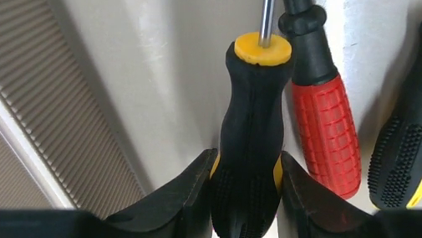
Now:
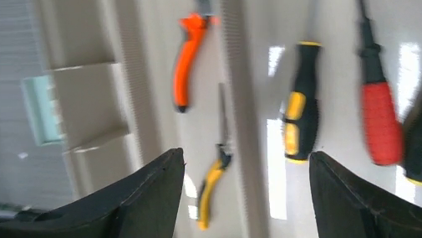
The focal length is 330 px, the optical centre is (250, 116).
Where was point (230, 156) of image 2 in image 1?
hidden
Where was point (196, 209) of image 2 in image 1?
hidden
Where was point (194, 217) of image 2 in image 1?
hidden
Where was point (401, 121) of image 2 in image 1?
[365, 122]
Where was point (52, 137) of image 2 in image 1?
out of view
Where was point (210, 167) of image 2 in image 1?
hidden
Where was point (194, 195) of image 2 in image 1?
hidden
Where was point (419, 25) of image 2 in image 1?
out of view
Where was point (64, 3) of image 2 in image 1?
out of view
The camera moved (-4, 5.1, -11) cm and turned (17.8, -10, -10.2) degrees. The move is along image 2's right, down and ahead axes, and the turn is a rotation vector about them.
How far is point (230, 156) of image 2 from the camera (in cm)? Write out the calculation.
In image 1: hidden, so can't triangulate
Depth by eye ~ 32.7 cm
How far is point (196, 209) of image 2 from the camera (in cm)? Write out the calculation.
In image 1: hidden, so can't triangulate
Depth by eye ~ 36.1 cm
